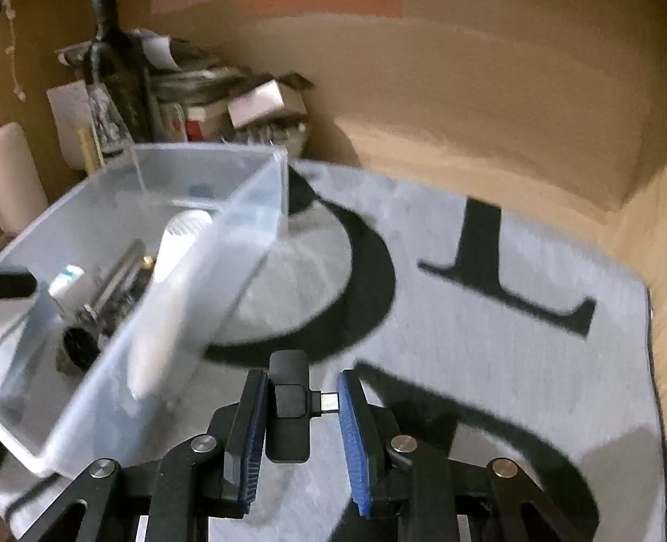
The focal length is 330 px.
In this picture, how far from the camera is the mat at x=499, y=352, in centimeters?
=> 20 centimeters from the camera.
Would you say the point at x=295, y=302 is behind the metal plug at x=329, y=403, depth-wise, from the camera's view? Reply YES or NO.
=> YES
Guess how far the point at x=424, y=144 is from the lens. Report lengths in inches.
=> Estimated at 15 inches.
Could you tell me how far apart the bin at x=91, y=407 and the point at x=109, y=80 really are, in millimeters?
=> Approximately 341 millimeters.
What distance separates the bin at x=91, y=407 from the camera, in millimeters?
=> It's roughly 94 millimeters from the lens.
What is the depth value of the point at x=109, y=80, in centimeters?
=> Depth: 26 centimeters.
